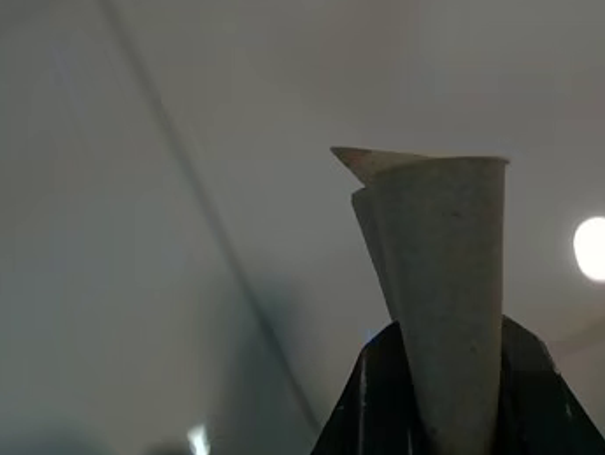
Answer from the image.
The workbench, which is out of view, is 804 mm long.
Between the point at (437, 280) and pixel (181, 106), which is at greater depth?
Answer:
pixel (181, 106)
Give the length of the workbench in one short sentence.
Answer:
The workbench is 804 mm long.
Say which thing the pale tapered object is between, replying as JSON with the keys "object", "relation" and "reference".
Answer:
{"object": "pale tapered object", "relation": "between", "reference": "dark gripper fingers"}
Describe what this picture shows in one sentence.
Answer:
A dim view of a pale, tapered, paper-like object with a pointed flap at its top, held between dark gripper fingers against a plain grey background with a bright round light at the right.
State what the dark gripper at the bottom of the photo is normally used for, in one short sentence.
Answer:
It is used for grasping and holding objects.
